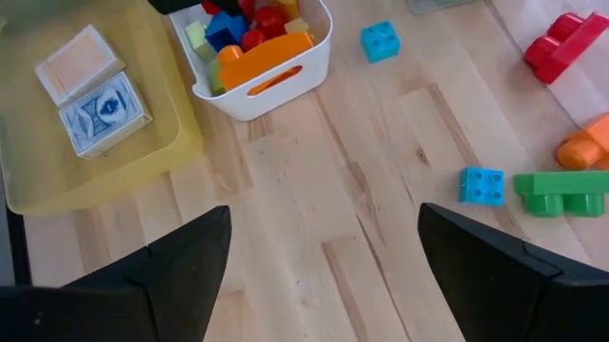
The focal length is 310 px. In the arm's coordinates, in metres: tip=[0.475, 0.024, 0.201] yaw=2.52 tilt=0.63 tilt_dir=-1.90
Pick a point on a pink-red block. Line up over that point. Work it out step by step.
Pink-red block: pixel (561, 47)
Going straight down, the gripper lands at: (356, 236)
Offset right in the image ≈ 0.195 m
Offset up in the image ≈ 0.169 m
Image right, in the arm's axes = (cos(yaw), sin(yaw)) = (cos(2.52), sin(2.52)) = (-0.813, 0.582)
Image up, in the arm's axes = (-sin(yaw), cos(yaw)) = (-0.582, -0.813)
Move = offset right × image right + offset up × image up = 0.195 × (-0.813, 0.582) + 0.169 × (-0.582, -0.813) = (-0.257, -0.024) m
New position = tip + move = (0.475, 0.024) + (-0.257, -0.024) = (0.218, 0.000) m
Length of the move = √((-0.257)² + (-0.024)²) = 0.258 m
Lined up before moving (within 0.02 m)? 0.258 ≥ 0.02, so no
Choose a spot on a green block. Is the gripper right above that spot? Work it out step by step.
Green block: pixel (561, 190)
Going straight down, the gripper lands at: (356, 236)
Offset right in the image ≈ 0.174 m
Offset up in the image ≈ 0.037 m
Image right, in the arm's axes = (cos(yaw), sin(yaw)) = (cos(2.52), sin(2.52)) = (-0.813, 0.582)
Image up, in the arm's axes = (-sin(yaw), cos(yaw)) = (-0.582, -0.813)
Move = offset right × image right + offset up × image up = 0.174 × (-0.813, 0.582) + 0.037 × (-0.582, -0.813) = (-0.163, 0.071) m
New position = tip + move = (0.475, 0.024) + (-0.163, 0.071) = (0.312, 0.095) m
Length of the move = √((-0.163)² + 0.071²) = 0.178 m
Lined up (within 0.02 m)? 0.178 ≥ 0.02, so no
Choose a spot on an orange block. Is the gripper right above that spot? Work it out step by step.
Orange block: pixel (585, 147)
Going straight down, the gripper lands at: (356, 236)
Offset right in the image ≈ 0.201 m
Offset up in the image ≈ 0.074 m
Image right, in the arm's axes = (cos(yaw), sin(yaw)) = (cos(2.52), sin(2.52)) = (-0.813, 0.582)
Image up, in the arm's axes = (-sin(yaw), cos(yaw)) = (-0.582, -0.813)
Move = offset right × image right + offset up × image up = 0.201 × (-0.813, 0.582) + 0.074 × (-0.582, -0.813) = (-0.206, 0.057) m
New position = tip + move = (0.475, 0.024) + (-0.206, 0.057) = (0.269, 0.081) m
Length of the move = √((-0.206)² + 0.057²) = 0.214 m
Lined up (within 0.02 m)? 0.214 ≥ 0.02, so no
